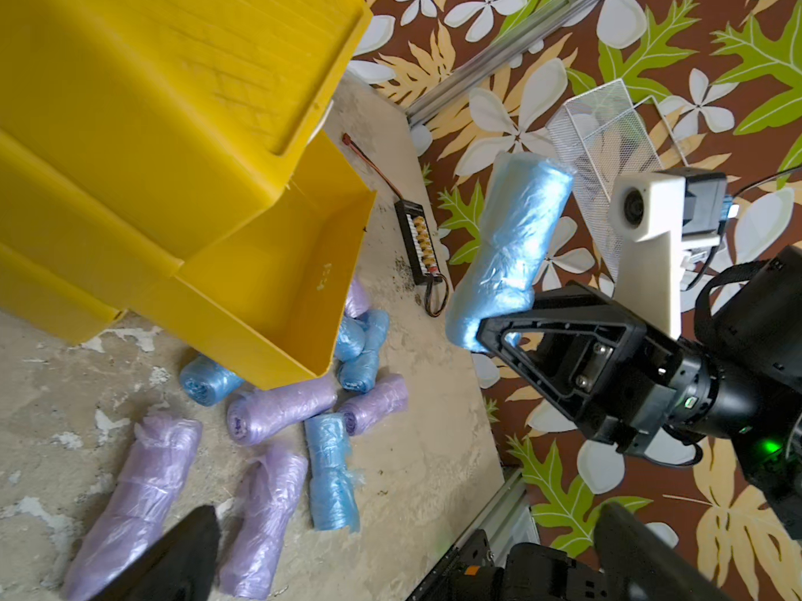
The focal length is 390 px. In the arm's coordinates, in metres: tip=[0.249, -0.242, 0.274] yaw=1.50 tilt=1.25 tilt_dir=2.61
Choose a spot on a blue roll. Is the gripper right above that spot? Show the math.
Blue roll: at (530, 181)
Going straight down, the gripper lands at: (60, 548)
Offset right in the image: about 0.061 m
Offset up in the image: about 0.148 m
Image right, in the arm's axes = (cos(yaw), sin(yaw)) = (cos(1.50), sin(1.50)) = (0.071, 0.997)
Image up, in the arm's axes = (-sin(yaw), cos(yaw)) = (-0.997, 0.071)
Move = offset right * image right + offset up * image up = 0.061 * (0.071, 0.997) + 0.148 * (-0.997, 0.071) = (-0.143, 0.071) m
Target = tip + move = (0.249, -0.242) + (-0.143, 0.071) = (0.106, -0.171) m
Distance to move = sqrt((-0.143)^2 + 0.071^2) = 0.160 m
Lined up (within 0.02 m)? 0.160 >= 0.02, so no
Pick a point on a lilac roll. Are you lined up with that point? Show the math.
Lilac roll: at (246, 574)
Going straight down, the gripper lands at: (60, 548)
Offset right in the image: about 0.108 m
Offset up in the image: about -0.014 m
Image right, in the arm's axes = (cos(yaw), sin(yaw)) = (cos(1.50), sin(1.50)) = (0.071, 0.997)
Image up, in the arm's axes = (-sin(yaw), cos(yaw)) = (-0.997, 0.071)
Move = offset right * image right + offset up * image up = 0.108 * (0.071, 0.997) + (-0.014) * (-0.997, 0.071) = (0.022, 0.107) m
Target = tip + move = (0.249, -0.242) + (0.022, 0.107) = (0.271, -0.135) m
Distance to move = sqrt(0.022^2 + 0.107^2) = 0.109 m
Lined up (within 0.02 m)? 0.109 >= 0.02, so no
